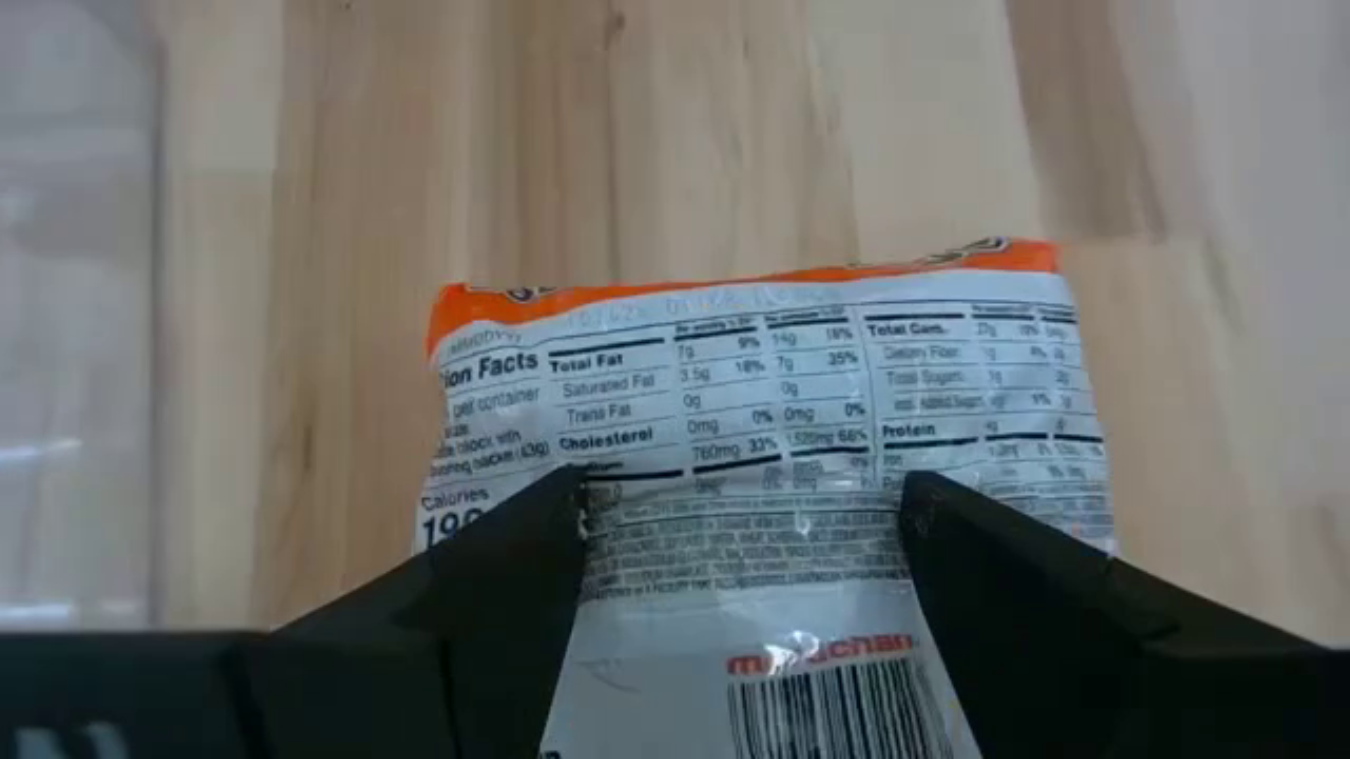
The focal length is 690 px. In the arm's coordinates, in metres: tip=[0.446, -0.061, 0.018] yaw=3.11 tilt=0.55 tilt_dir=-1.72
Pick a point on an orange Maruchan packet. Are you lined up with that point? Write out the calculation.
Orange Maruchan packet: pixel (762, 422)
Where the gripper would land: (753, 501)
Error right in the image ≈ 0.001 m
Error up in the image ≈ 0.012 m
Image right, in the arm's axes = (cos(yaw), sin(yaw)) = (cos(3.11), sin(3.11)) = (-1.000, 0.032)
Image up, in the arm's axes = (-sin(yaw), cos(yaw)) = (-0.032, -1.000)
Move = error right * image right + error up * image up = 0.001 * (-1.000, 0.032) + 0.012 * (-0.032, -1.000) = (-0.001, -0.012) m
Goal = tip + move = (0.446, -0.061) + (-0.001, -0.012) = (0.445, -0.073) m
Length of the move = sqrt((-0.001)^2 + (-0.012)^2) = 0.012 m
Lined up (within 0.02 m)? 0.012 < 0.02, so yes
